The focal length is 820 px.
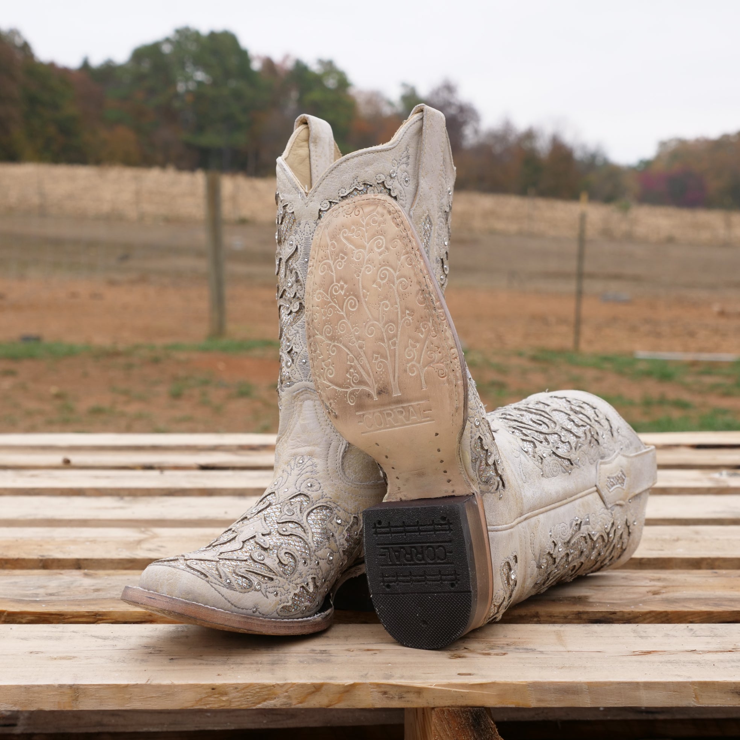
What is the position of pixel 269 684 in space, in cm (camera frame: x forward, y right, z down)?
(101, -12, 39)

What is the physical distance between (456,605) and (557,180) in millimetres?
34099

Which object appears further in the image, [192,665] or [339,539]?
[339,539]

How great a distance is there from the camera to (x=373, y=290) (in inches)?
41.2

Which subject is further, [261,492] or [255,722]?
[261,492]

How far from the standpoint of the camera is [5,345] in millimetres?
6793

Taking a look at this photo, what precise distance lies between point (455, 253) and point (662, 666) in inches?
646

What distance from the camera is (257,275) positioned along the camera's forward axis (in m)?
14.3

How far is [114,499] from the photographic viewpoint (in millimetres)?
2023

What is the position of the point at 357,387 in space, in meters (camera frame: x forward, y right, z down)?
(1.06, -0.02, 0.02)

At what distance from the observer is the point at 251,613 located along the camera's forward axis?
3.68 feet

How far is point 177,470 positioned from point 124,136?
3847cm

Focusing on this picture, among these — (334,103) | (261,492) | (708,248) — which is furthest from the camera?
(334,103)

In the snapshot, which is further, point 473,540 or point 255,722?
point 255,722

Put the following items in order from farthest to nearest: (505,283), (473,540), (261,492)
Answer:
(505,283) > (261,492) > (473,540)

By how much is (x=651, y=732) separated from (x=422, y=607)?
0.64 meters

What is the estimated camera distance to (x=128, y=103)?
143 feet

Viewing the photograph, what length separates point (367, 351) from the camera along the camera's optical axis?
3.45 feet

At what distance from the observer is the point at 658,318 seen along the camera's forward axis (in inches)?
475

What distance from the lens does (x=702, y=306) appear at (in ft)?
45.8

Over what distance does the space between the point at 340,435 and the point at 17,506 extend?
1.09m

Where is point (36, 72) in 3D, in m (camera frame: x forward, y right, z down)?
(36.78, -15.01, -13.42)

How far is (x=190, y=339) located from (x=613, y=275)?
11.1 metres
